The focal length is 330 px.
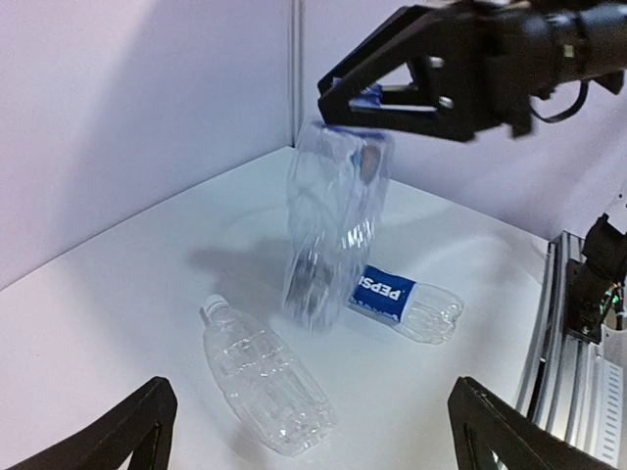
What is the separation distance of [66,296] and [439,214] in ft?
2.241

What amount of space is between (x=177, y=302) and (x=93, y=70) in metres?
0.408

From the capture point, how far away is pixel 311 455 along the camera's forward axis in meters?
0.269

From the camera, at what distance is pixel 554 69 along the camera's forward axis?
0.411 ft

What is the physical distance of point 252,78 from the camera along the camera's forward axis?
72.4 centimetres

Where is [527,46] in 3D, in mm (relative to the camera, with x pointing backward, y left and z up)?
(-113, -98, 83)

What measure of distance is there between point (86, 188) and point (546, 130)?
0.878 m

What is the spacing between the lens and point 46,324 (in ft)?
1.203

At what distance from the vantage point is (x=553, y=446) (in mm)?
49

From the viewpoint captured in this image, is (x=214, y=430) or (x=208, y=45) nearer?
(x=214, y=430)

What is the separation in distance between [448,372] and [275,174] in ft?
1.836

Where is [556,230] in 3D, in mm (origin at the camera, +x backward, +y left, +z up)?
(-591, -536, -1)

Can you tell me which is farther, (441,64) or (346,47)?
(346,47)

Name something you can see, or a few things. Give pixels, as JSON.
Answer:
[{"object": "clear dented plastic bottle", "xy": [328, 235]}]

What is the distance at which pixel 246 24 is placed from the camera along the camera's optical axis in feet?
2.101

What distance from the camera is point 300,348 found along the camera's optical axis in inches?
14.85

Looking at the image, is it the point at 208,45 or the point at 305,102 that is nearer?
the point at 208,45

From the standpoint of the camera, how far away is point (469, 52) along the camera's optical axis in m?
0.120
